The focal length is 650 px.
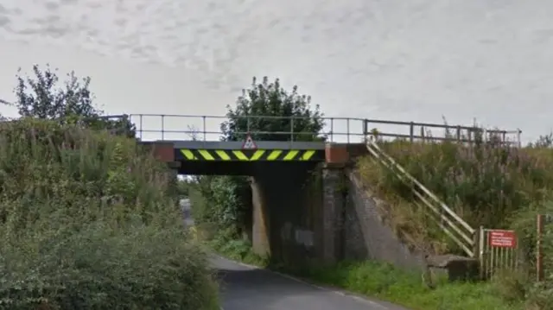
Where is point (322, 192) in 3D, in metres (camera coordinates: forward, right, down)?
(21.44, 1.52, 1.25)

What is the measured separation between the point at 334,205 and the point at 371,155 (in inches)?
79.1

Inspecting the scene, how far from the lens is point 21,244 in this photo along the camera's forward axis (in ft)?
24.6

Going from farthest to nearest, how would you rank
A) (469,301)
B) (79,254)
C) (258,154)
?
(258,154) > (469,301) > (79,254)

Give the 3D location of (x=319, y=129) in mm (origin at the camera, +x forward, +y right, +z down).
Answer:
(29188, 1916, -1161)

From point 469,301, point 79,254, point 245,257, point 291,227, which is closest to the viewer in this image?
point 79,254

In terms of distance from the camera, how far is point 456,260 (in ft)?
46.8

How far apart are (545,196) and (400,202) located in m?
4.08

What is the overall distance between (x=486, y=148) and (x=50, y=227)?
544 inches

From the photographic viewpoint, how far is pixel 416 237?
16.4 meters

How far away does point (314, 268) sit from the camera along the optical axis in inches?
826

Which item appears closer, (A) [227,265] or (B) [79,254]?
(B) [79,254]

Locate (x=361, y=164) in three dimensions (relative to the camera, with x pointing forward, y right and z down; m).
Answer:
(20.11, 2.63, 0.29)

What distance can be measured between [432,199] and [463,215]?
980 millimetres

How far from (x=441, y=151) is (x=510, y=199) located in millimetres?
2795

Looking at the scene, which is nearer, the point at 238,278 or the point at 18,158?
the point at 18,158

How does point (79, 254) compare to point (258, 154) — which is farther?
point (258, 154)

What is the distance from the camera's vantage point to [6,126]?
47.5 feet

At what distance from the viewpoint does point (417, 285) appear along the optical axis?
49.3 ft

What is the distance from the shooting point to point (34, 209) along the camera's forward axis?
34.2ft

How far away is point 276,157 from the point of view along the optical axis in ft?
68.7

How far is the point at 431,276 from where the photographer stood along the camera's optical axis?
14.8 m

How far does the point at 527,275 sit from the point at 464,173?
573 centimetres
